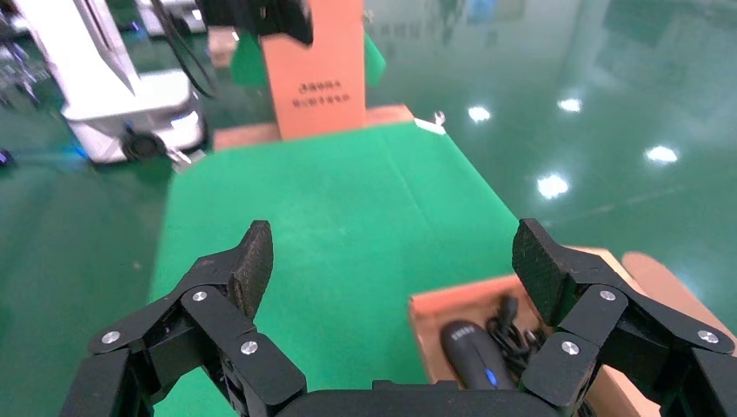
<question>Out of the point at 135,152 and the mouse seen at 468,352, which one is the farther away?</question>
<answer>the point at 135,152</answer>
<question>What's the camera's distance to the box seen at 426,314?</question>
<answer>0.498 metres</answer>
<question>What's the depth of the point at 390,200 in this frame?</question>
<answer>0.695 metres</answer>
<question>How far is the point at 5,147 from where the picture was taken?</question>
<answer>2.237 metres</answer>
